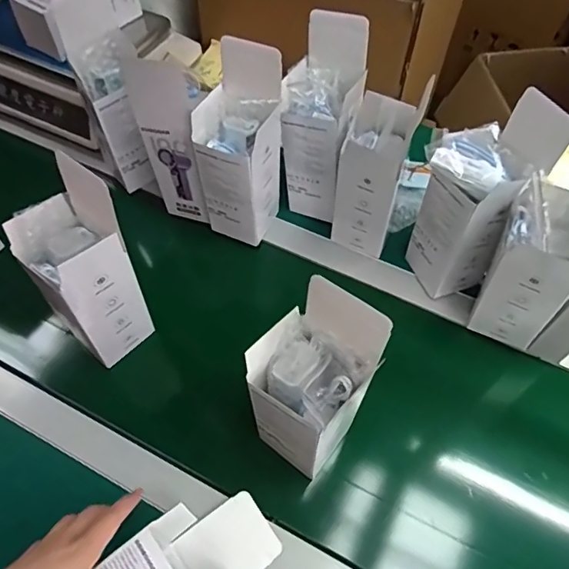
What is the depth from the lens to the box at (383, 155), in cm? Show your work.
Edges: (433, 75), (376, 258)
Physical span across the line of sight ≈ 23.0 cm
Span in pixels = √((433 − 376)² + (258 − 75)²) = 192 px
Focal length ≈ 490 px
Depth = focal length × physical span / span in pixels = 490 × 23.0 / 192 = 58.7 cm
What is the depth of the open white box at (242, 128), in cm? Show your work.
Edges: (239, 37), (235, 240)
Physical span across the line of sight ≈ 24.3 cm
Span in pixels = √((239 − 235)² + (240 − 37)²) = 203 px
Depth = focal length × physical span / span in pixels = 490 × 24.3 / 203 = 58.7 cm
